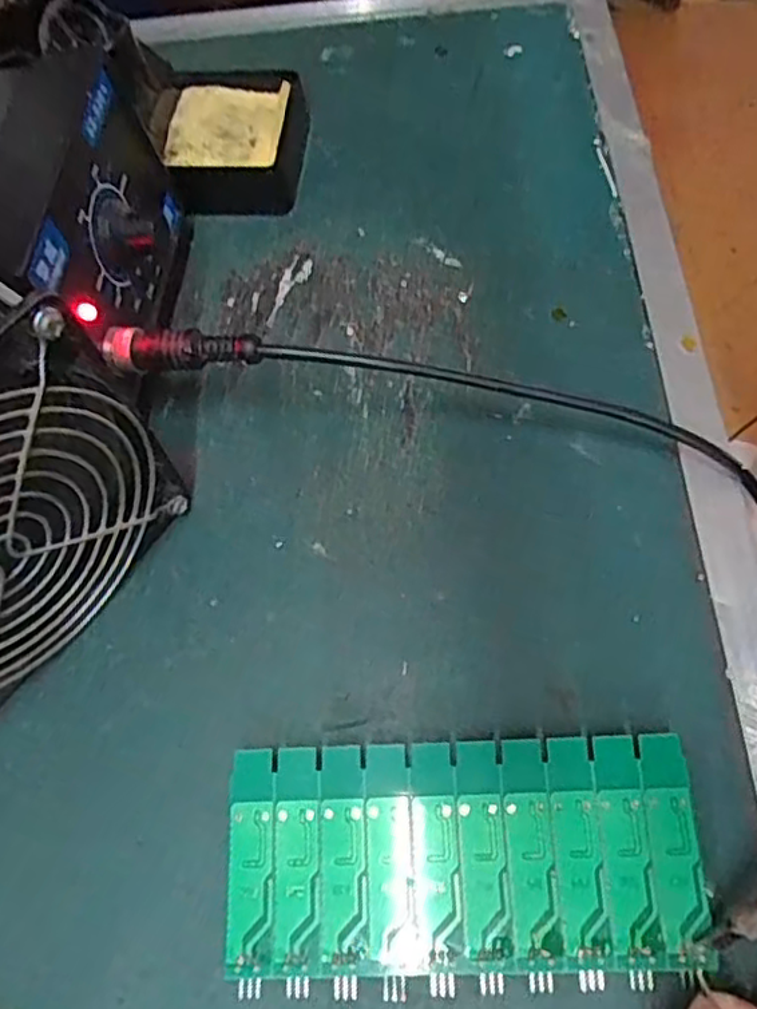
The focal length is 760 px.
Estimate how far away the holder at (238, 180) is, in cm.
36.9
